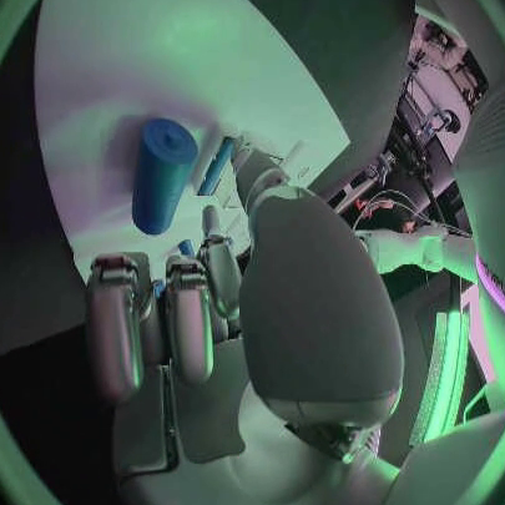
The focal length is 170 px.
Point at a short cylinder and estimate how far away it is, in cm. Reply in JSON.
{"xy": [160, 172], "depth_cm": 7.8}
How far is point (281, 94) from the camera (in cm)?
11.8
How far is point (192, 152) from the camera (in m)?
0.090
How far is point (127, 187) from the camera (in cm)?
10.1
